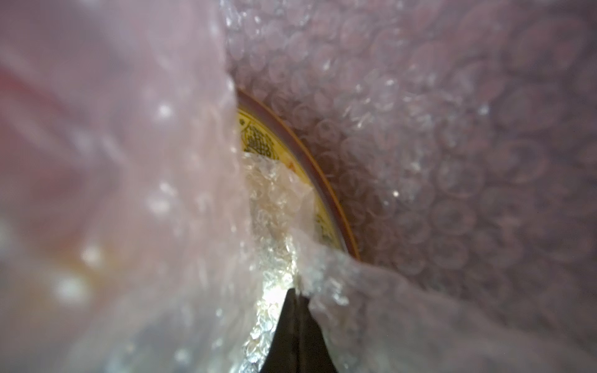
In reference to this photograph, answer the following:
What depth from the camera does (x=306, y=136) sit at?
0.082m

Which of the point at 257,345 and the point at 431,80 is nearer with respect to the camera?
the point at 431,80

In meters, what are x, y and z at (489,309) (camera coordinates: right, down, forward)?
(0.057, 0.034, 0.061)

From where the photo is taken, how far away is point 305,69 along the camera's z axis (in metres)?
0.076

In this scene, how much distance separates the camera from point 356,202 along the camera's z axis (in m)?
0.076

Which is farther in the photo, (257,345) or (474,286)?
(257,345)

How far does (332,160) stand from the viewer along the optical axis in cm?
7.8

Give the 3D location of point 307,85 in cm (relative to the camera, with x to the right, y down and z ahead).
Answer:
(0.4, -3.4, 7.7)

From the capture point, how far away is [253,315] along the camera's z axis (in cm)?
13.4

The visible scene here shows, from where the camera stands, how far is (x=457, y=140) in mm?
56

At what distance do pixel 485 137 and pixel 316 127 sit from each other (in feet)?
0.158

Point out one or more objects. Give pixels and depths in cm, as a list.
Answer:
- yellow dinner plate (258,141): 9.5 cm

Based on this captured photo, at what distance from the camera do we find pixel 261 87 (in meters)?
0.089

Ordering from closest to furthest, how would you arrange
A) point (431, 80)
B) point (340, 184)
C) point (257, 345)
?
point (431, 80), point (340, 184), point (257, 345)

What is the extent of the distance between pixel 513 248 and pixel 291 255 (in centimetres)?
7.5

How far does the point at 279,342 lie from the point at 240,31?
110mm

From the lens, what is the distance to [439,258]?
0.065m
